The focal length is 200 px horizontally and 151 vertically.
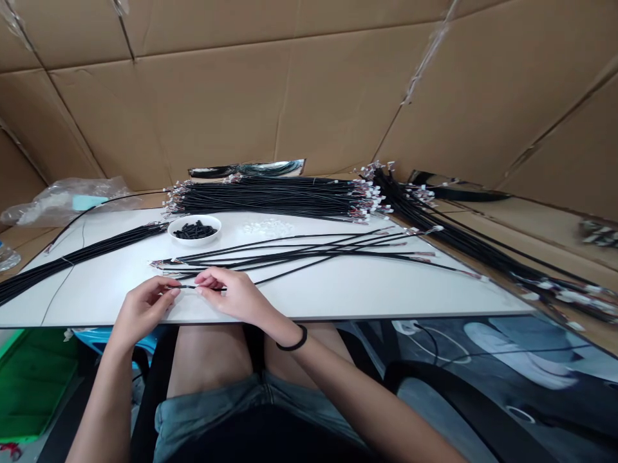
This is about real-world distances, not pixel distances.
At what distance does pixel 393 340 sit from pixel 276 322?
909mm

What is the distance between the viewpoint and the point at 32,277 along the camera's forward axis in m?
0.199

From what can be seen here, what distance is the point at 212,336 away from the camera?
13.12 inches

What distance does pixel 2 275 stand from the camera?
0.184m

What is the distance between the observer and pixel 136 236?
0.352 metres

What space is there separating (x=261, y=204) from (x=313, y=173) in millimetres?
341

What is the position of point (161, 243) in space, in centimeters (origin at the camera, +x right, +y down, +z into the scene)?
(-30.3, 3.5, 36.8)

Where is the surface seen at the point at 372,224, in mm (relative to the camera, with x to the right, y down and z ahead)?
(125, -22, 572)

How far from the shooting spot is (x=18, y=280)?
0.181m

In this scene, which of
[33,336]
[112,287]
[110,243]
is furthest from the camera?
[33,336]

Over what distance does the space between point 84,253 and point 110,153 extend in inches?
18.30

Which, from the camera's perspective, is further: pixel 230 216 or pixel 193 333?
pixel 230 216

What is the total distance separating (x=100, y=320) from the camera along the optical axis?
209 millimetres

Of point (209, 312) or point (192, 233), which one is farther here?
point (192, 233)

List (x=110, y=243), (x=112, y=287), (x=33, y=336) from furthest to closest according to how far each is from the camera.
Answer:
(x=33, y=336), (x=110, y=243), (x=112, y=287)

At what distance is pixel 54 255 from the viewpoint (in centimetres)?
26.4

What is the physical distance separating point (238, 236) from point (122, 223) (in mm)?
331

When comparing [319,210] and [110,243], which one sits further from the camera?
[319,210]

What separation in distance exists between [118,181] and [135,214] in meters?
0.184

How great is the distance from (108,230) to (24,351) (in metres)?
0.630

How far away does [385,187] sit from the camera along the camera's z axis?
0.672 meters

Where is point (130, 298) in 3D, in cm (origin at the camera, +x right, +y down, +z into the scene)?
(-21.8, 12.0, 20.0)

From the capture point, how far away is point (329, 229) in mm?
526
